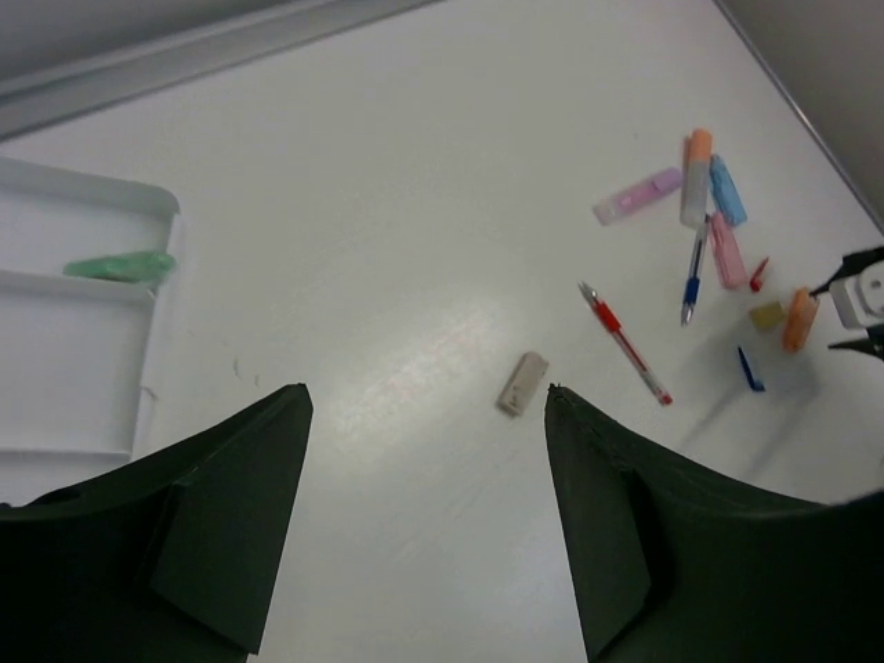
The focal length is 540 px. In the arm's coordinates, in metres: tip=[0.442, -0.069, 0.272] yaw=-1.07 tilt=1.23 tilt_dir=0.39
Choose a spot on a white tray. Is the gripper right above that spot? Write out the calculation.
White tray: at (80, 344)
Spot straight below the gripper: (329, 478)
Gap right in the image ~ -0.166 m
Gap up in the image ~ 0.080 m
Image right, in the arm's axes = (cos(yaw), sin(yaw)) = (cos(-1.07), sin(-1.07)) = (0.480, -0.877)
Image up, in the arm's axes = (-sin(yaw), cos(yaw)) = (0.877, 0.480)
Move = gap right * image right + gap up * image up = -0.166 * (0.480, -0.877) + 0.080 * (0.877, 0.480) = (-0.010, 0.184) m
Goal = tip + move = (0.442, -0.069) + (-0.010, 0.184) = (0.432, 0.115) m
Distance to move = sqrt((-0.010)**2 + 0.184**2) = 0.184 m
Lined up (within 0.02 m)? 0.184 >= 0.02, so no
